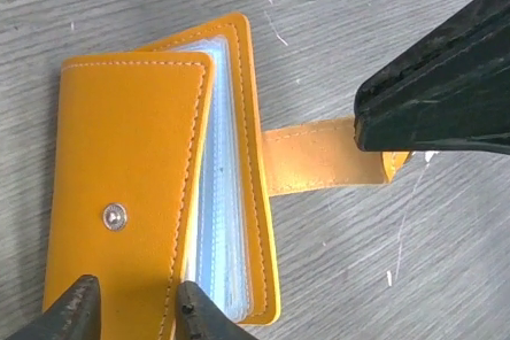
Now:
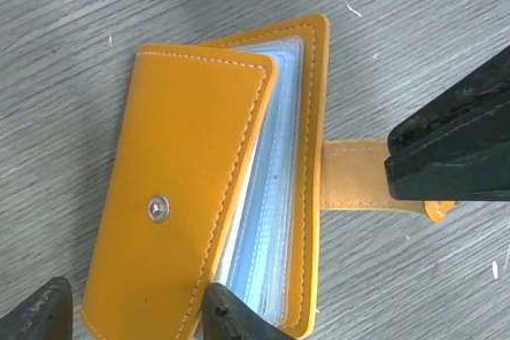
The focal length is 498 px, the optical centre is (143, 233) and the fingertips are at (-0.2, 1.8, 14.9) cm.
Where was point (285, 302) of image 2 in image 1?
[249, 291]
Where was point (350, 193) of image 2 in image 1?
[297, 175]
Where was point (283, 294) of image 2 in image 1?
[246, 284]
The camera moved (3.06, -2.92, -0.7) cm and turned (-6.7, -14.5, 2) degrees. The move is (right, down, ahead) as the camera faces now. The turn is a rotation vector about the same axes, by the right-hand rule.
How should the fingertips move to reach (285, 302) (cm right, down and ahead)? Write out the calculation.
Match in image 1: (249, 291)
Lens distortion: small
With the camera's turn undone = (249, 291) rotated by (6.7, 14.5, -2) degrees = (391, 228)
Parallax in x = 391 - 285 = 106 px
Pixels from centre = 391 - 143 = 248 px
Depth = (focal length * move right - pixels from centre * move ahead) / parallax = (498 * 3.06 - 248 * (-0.7)) / 106 = (1523.88 - (-173.6)) / 106 = 1697.48 / 106 = 16.0 cm
Right of the camera = (x - centre x) * depth / focal length = (285 - 143) * 16.0 / 498 = 4.6 cm
Down from the camera = (y - centre y) * depth / focal length = (302 - 233) * 16.0 / 498 = 2.2 cm
From the fingertips = (right, down, depth) - fingertips = (4.6, 2.2, 16.0) - (-0.2, 1.8, 14.9) = (4.8, 0.4, 1.1) cm
Between the fingers? maybe
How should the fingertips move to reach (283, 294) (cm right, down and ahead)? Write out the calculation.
Match in image 1: (246, 284)
Lens distortion: small
With the camera's turn undone = (246, 284) rotated by (6.7, 14.5, -2) degrees = (388, 221)
Parallax in x = 388 - 283 = 105 px
Pixels from centre = 388 - 143 = 245 px
Depth = (focal length * move right - pixels from centre * move ahead) / parallax = (498 * 3.06 - 245 * (-0.7)) / 105 = (1523.88 - (-171.5)) / 105 = 1695.38 / 105 = 16.1 cm
Right of the camera = (x - centre x) * depth / focal length = (283 - 143) * 16.1 / 498 = 4.5 cm
Down from the camera = (y - centre y) * depth / focal length = (294 - 233) * 16.1 / 498 = 2.0 cm
From the fingertips = (right, down, depth) - fingertips = (4.5, 2.0, 16.1) - (-0.2, 1.8, 14.9) = (4.7, 0.2, 1.2) cm
Between the fingers? maybe
